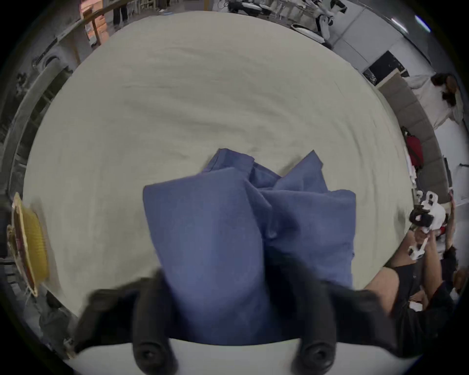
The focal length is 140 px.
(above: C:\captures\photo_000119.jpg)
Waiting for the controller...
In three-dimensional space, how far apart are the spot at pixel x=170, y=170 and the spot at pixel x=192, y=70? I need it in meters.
0.171 m or so.

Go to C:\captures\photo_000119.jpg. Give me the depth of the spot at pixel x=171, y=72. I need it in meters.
Its depth is about 0.157 m.

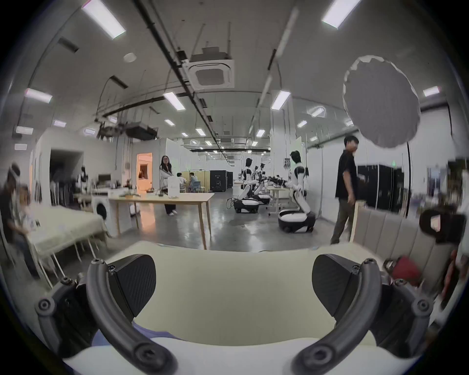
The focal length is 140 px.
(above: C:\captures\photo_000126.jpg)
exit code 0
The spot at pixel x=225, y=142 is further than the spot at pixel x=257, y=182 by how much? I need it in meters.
My estimate is 4.810 m.

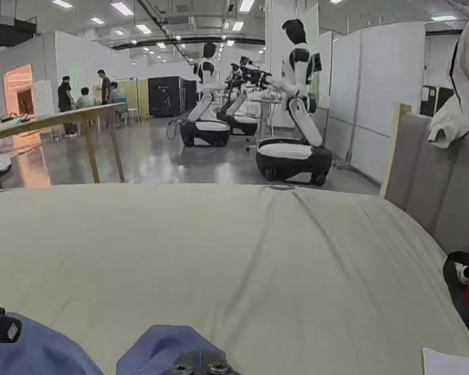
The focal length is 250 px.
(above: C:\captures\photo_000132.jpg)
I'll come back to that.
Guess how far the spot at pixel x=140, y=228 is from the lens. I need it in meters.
0.588 m or so.

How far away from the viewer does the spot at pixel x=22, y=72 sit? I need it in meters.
5.066 m.

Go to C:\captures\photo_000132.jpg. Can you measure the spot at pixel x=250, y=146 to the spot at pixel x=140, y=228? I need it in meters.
My estimate is 3.137 m.

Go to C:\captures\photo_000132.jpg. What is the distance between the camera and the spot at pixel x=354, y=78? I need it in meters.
The depth is 2.871 m.

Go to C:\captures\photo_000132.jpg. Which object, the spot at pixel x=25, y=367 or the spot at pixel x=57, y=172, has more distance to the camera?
The spot at pixel x=57, y=172 is the more distant one.

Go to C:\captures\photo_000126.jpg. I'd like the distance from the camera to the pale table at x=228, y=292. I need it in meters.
I'd say 0.585 m.

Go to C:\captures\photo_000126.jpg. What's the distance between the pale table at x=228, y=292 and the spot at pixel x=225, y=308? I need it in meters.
About 0.118 m, straight-line.

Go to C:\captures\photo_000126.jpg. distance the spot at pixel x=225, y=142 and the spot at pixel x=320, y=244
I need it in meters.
7.943 m

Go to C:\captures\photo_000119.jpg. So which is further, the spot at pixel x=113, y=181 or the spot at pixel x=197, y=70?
That would be the spot at pixel x=197, y=70.

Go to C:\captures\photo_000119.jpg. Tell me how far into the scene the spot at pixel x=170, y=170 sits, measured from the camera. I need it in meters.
Estimated at 0.135 m.

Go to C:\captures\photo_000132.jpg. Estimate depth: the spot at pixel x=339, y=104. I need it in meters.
Somewhere near 3.323 m.

